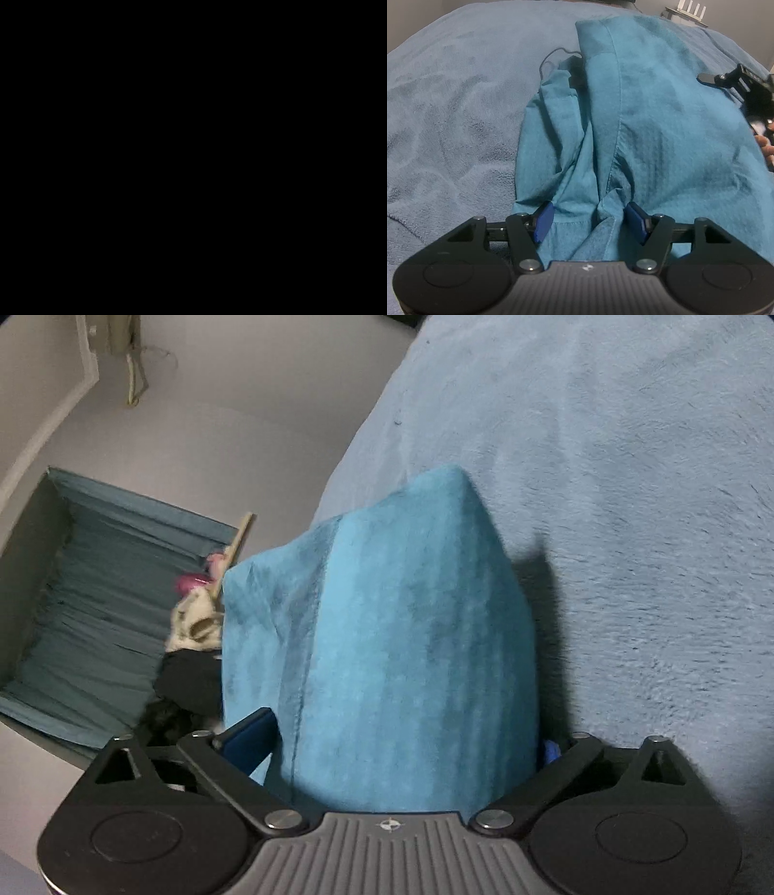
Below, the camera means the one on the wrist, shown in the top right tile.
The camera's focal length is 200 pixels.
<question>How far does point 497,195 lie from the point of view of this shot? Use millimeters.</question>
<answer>Maybe 165 millimetres.</answer>
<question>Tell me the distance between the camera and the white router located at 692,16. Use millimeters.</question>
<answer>1225 millimetres.</answer>
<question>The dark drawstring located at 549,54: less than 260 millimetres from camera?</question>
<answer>No</answer>
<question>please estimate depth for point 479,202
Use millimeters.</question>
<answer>Its depth is about 158 millimetres.</answer>
